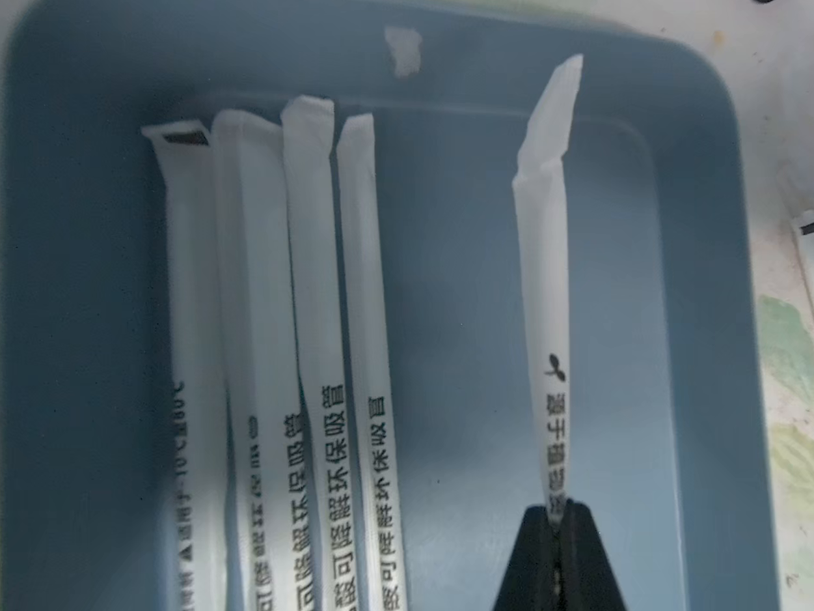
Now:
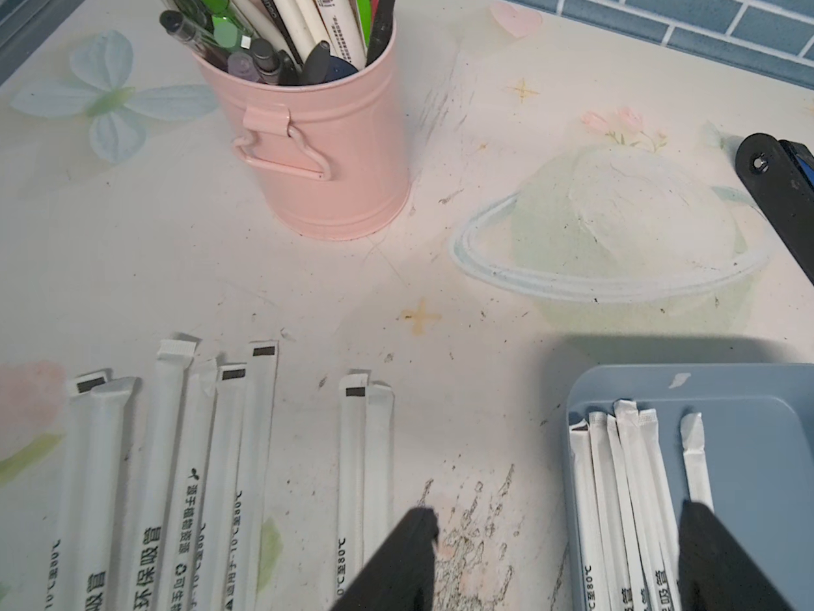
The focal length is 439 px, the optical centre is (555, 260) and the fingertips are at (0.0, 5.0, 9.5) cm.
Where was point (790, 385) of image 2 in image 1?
[644, 99]
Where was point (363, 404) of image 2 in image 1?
out of view
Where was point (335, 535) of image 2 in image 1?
out of view
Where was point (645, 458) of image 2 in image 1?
[333, 201]
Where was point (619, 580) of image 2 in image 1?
[243, 403]
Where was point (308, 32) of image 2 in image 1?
out of view
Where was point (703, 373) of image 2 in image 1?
[453, 40]
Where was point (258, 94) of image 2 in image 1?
out of view
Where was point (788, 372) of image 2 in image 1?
[635, 63]
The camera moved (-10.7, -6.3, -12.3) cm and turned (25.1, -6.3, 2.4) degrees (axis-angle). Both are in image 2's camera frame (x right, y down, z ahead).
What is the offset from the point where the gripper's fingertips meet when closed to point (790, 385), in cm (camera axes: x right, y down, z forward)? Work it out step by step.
In image 1: (644, 99)
Lens distortion: small
Without the rotation = (644, 99) rotated by (-25.1, 6.3, -2.4) degrees = (687, 292)
Parallax in x = 687 − 790 = -103 px
Pixels from centre = 687 − 555 = 132 px
Depth = (focal length × move right − pixels from centre × move ahead) ÷ parallax = (439 × (-10.7) − 132 × (-12.3)) ÷ (-103) = (-4697.3 − (-1623.6)) ÷ (-103) = -3073.7 ÷ (-103) = 29.8 cm
Right of the camera ≈ 16.0 cm
Down from the camera ≈ 8.0 cm
From the fingertips = (right, down, depth) − fingertips = (16.0, 8.0, 29.8) − (0.0, 5.0, 9.5) = (16.0, 3.0, 20.3) cm
Between the fingers? no
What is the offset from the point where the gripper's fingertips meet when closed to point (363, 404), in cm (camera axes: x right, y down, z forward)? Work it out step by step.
In image 1: out of view, so can't triangulate
Estimated depth ≈ 23.9 cm
Right of the camera ≈ -10.4 cm
Down from the camera ≈ 7.3 cm
From the fingertips = (right, down, depth) − fingertips = (-10.4, 7.3, 23.9) − (0.0, 5.0, 9.5) = (-10.4, 2.3, 14.4) cm
Between the fingers? no
